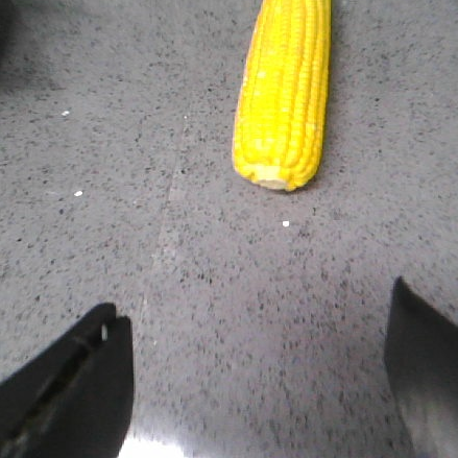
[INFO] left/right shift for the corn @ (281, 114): Right by 15mm
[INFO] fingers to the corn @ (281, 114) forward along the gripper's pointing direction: 178mm
